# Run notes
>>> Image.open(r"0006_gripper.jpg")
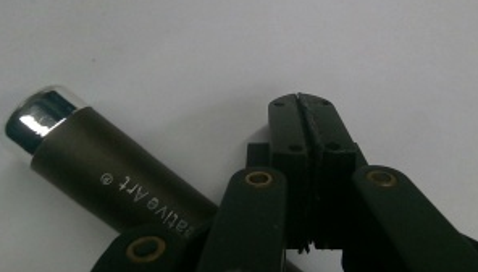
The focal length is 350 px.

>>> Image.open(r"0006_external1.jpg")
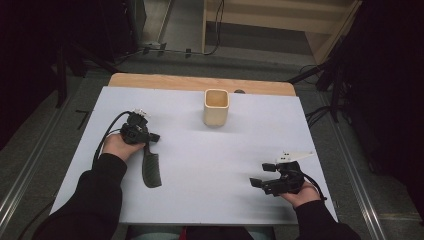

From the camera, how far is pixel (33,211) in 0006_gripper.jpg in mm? Roughly 94 mm.
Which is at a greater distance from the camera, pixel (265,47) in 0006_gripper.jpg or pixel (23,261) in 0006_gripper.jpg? Pixel (265,47) in 0006_gripper.jpg.
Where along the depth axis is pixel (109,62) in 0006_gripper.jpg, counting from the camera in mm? Roughly 106 mm.
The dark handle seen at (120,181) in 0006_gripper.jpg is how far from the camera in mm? Roughly 89 mm.
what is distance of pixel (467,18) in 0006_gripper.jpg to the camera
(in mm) Roughly 138 mm.
